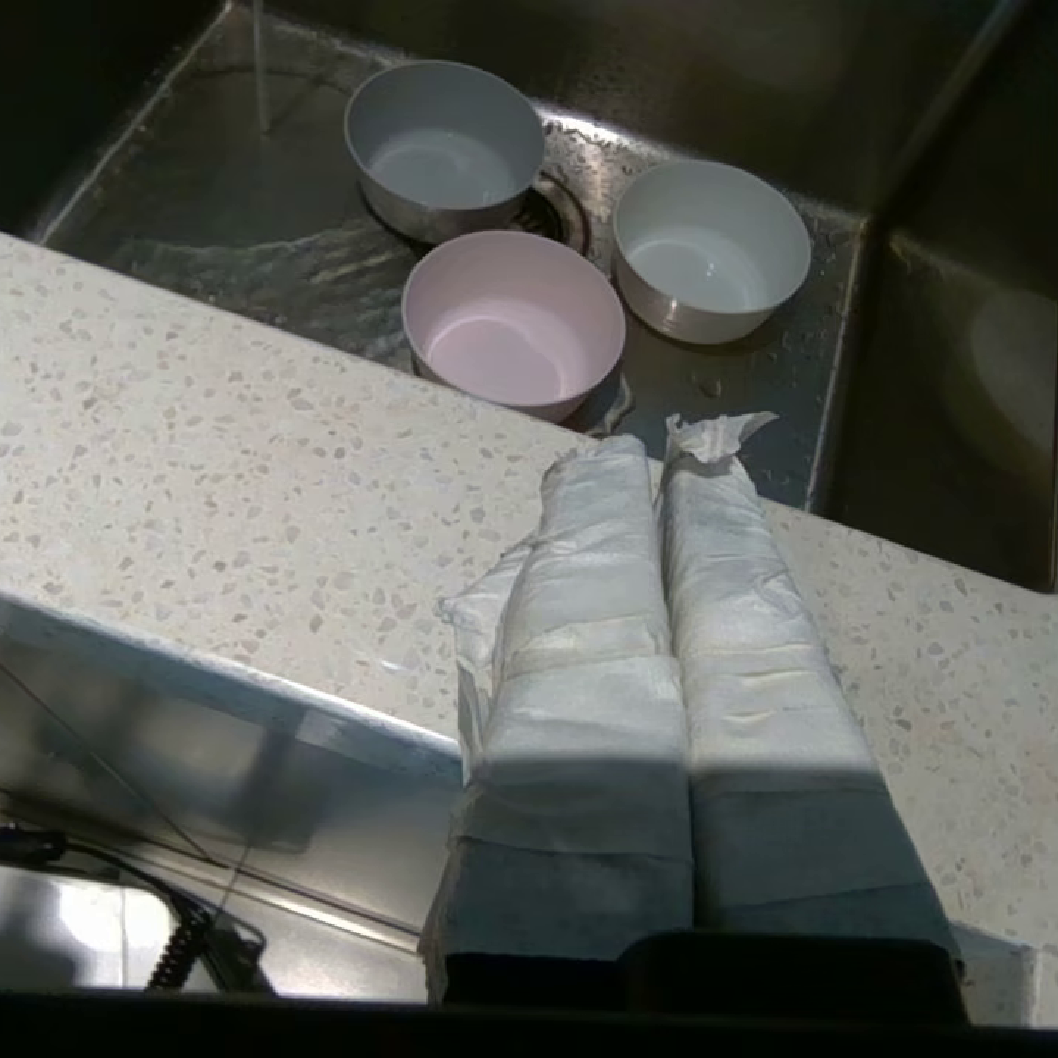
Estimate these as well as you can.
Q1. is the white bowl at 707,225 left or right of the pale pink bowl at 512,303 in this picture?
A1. right

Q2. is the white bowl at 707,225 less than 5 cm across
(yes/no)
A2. no

